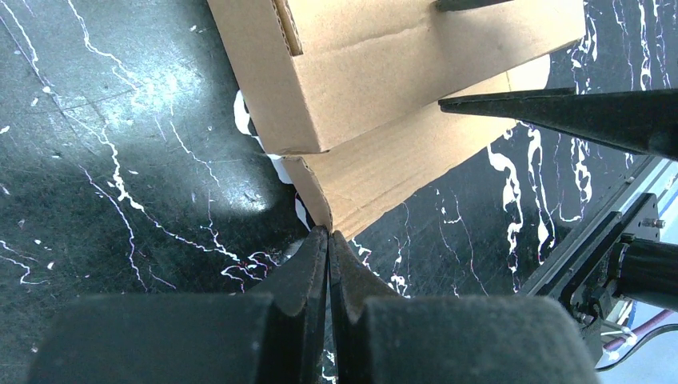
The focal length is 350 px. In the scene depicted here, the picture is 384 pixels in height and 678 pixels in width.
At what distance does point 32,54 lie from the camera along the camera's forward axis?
111mm

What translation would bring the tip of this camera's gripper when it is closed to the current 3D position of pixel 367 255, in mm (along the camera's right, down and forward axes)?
(21, 15, 41)

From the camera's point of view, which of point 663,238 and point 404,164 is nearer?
point 404,164

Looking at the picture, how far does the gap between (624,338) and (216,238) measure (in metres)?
0.467

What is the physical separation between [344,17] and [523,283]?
257 millimetres

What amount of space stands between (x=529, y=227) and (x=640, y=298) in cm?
16.9

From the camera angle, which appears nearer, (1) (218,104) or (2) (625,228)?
(1) (218,104)

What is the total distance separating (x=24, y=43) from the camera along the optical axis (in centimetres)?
10.9

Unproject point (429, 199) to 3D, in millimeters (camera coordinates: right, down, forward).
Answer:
(59, 3, 211)

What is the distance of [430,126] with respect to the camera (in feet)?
0.651

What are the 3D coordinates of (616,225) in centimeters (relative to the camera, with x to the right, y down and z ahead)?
(29.5, 3.1, 35.5)

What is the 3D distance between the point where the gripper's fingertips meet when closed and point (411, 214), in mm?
73

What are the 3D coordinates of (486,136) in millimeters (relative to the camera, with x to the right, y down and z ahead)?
(102, -39, 229)

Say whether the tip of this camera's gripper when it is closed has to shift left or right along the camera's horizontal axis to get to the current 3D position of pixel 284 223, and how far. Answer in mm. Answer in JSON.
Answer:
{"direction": "left", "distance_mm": 20}

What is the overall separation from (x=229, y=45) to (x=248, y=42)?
0.019 meters

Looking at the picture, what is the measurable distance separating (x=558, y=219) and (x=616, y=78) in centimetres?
15.7

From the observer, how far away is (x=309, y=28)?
0.105 meters

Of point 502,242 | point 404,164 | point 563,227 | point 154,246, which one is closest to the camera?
point 154,246

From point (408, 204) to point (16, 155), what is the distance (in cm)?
17.4

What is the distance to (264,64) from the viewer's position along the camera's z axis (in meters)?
0.117

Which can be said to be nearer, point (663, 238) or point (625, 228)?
point (625, 228)

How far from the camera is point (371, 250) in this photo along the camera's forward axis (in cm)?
19.1

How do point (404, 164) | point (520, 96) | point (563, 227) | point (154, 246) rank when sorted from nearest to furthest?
point (520, 96) → point (154, 246) → point (404, 164) → point (563, 227)

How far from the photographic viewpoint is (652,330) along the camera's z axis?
1.318 ft

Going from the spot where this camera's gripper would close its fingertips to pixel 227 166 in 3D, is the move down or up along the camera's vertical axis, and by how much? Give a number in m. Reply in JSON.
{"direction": "up", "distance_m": 0.030}

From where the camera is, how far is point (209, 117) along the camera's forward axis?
0.141m

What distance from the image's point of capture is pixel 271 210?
15.9 centimetres
